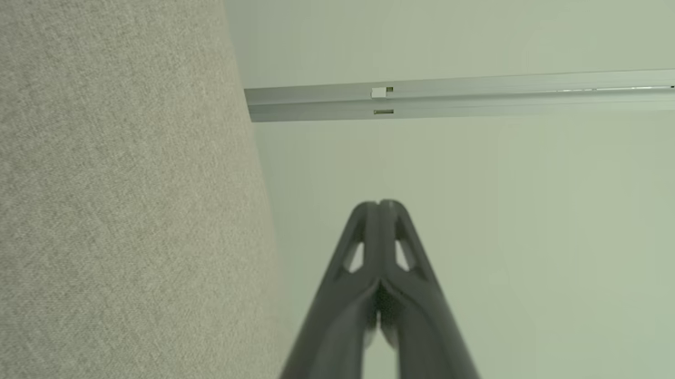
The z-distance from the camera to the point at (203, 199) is 32.5 cm.
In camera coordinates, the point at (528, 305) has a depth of 94.3 cm.
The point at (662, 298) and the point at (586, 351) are 21.2 cm apart.
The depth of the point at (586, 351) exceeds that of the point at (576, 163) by 22.9 cm.
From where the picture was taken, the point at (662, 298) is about 88.4 cm away.
